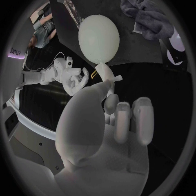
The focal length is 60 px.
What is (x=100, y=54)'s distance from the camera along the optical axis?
17.3cm

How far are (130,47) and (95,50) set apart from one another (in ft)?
0.63

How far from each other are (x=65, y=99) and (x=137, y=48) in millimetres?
1194

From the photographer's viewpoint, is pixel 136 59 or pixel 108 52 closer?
pixel 108 52

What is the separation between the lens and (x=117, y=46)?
0.16 metres

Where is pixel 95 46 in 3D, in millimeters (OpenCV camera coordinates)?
(-9, -130, 147)

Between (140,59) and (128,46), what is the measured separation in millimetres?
92

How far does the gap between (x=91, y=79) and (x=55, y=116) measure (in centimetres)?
99.5

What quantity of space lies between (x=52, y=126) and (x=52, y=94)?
1.963ft

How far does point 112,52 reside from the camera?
0.17 m

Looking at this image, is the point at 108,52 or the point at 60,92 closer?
the point at 108,52

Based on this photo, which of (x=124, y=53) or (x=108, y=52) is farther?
(x=124, y=53)

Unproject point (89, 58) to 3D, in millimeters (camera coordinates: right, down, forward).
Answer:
(-35, -126, 194)

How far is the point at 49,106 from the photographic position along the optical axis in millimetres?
846

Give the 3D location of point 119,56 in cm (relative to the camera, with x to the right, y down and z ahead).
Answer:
(12.5, -20.3, 28.8)

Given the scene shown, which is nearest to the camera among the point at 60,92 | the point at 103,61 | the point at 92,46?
the point at 92,46

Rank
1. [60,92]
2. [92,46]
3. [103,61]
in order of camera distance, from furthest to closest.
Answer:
1. [60,92]
2. [103,61]
3. [92,46]

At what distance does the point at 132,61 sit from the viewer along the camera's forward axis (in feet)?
0.90

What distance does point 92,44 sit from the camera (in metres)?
0.14

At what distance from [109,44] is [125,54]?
6.87 inches

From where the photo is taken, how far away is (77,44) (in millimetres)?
418

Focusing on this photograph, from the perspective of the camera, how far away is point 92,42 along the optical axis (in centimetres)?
13.6

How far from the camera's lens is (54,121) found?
93.5 cm
